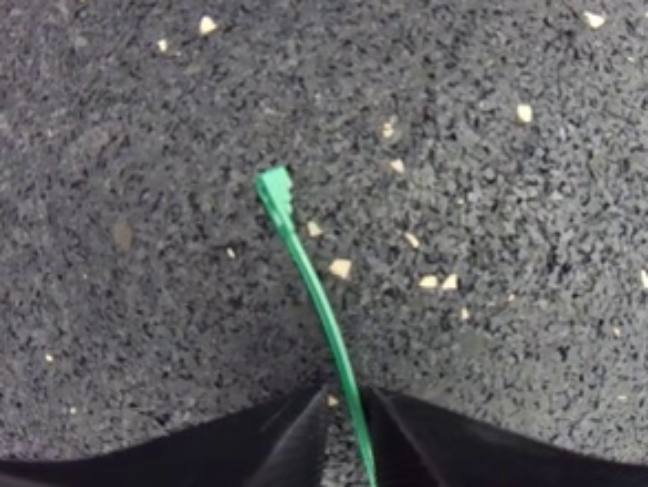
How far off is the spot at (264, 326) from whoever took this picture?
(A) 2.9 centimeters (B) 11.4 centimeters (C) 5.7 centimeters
B
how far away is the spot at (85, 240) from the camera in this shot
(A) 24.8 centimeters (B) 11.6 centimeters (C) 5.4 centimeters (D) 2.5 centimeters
B
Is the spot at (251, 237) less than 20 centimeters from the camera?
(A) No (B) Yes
B
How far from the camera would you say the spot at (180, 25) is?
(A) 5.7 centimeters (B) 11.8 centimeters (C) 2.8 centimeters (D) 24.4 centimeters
B
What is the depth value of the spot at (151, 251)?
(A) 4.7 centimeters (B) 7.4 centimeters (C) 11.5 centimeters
C
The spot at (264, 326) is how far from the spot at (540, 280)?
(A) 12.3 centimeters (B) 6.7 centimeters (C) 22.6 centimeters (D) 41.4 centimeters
B
